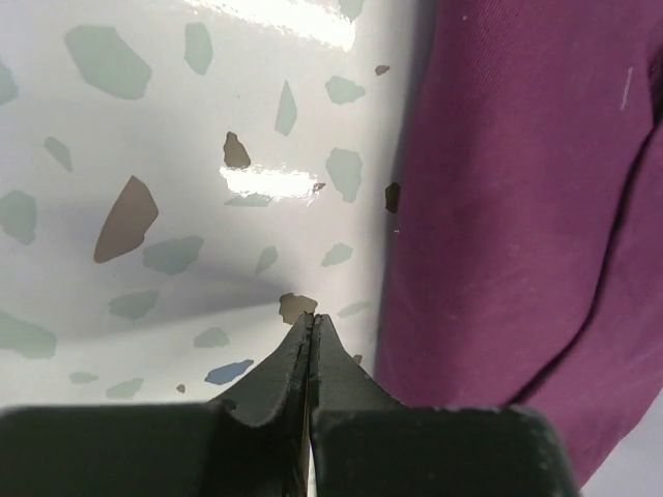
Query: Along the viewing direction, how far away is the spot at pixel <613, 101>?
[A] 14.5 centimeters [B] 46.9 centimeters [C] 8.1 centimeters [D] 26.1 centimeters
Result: [A]
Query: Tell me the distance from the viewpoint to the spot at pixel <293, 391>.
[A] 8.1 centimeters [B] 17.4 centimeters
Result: [A]
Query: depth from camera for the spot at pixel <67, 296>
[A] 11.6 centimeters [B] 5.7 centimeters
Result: [A]
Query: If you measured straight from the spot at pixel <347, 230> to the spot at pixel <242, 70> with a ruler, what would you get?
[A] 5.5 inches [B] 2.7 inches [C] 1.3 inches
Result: [B]
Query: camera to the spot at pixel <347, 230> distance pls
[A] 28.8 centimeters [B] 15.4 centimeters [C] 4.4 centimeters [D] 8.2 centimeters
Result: [B]
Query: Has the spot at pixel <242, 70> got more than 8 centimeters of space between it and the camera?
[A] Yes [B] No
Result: [A]
